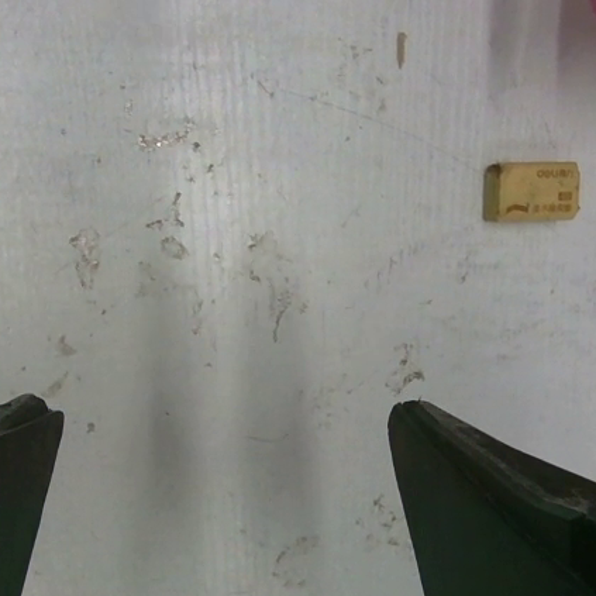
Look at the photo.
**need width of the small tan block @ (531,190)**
Around 2.2 centimeters across.

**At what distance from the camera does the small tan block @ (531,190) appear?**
Approximately 22.9 centimeters.

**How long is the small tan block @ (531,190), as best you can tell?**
3.6 centimeters.

